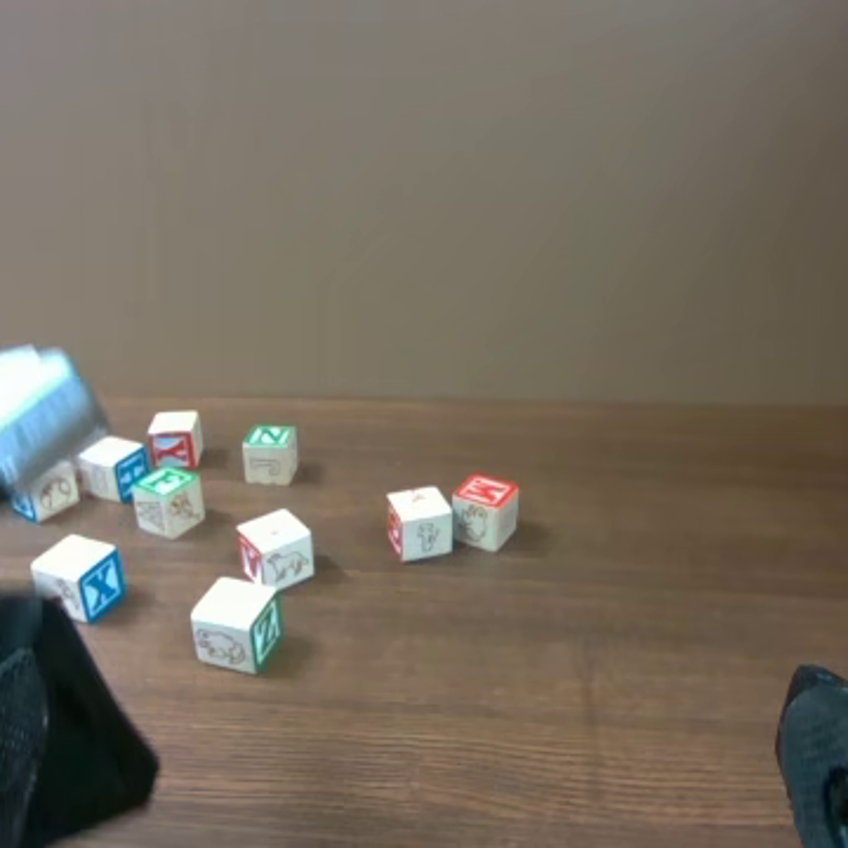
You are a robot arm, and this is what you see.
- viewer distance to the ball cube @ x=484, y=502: 433 millimeters
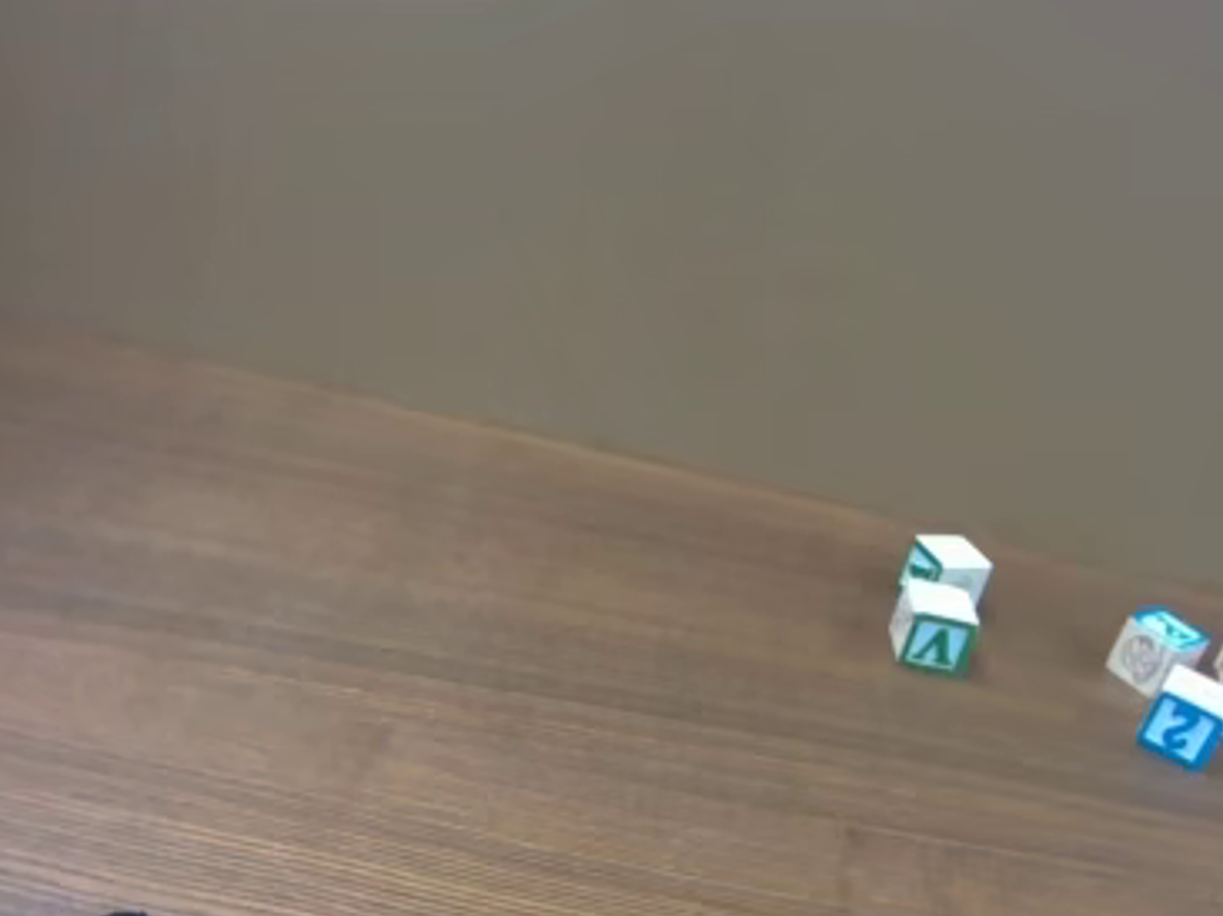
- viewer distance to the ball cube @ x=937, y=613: 486 millimeters
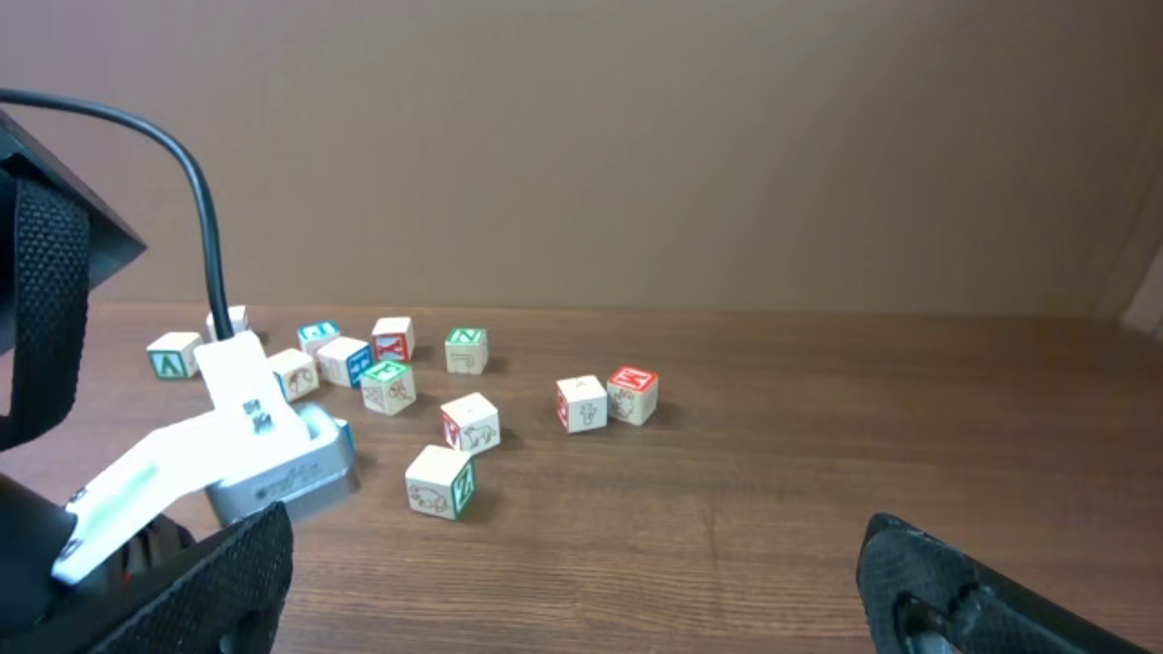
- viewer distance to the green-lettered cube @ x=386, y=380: 442 millimeters
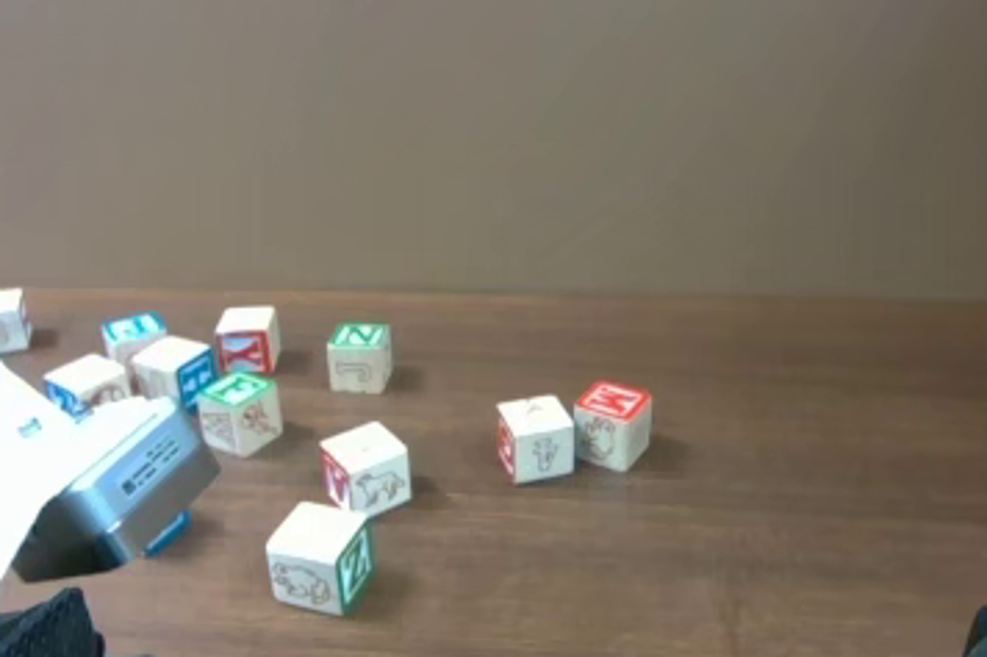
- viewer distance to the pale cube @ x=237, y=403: 441 millimeters
